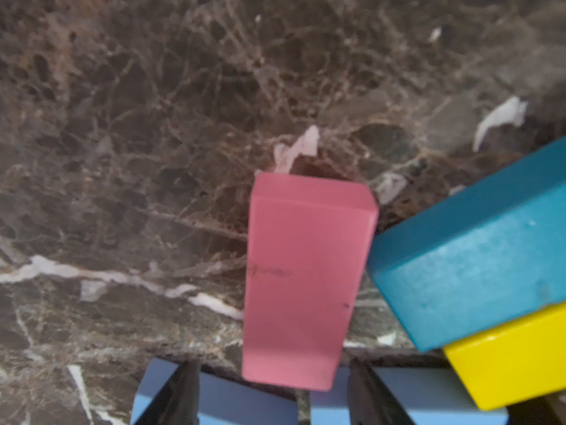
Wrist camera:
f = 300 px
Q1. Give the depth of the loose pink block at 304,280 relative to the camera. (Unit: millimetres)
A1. around 76 mm

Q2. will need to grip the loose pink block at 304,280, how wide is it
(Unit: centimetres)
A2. around 2.8 cm

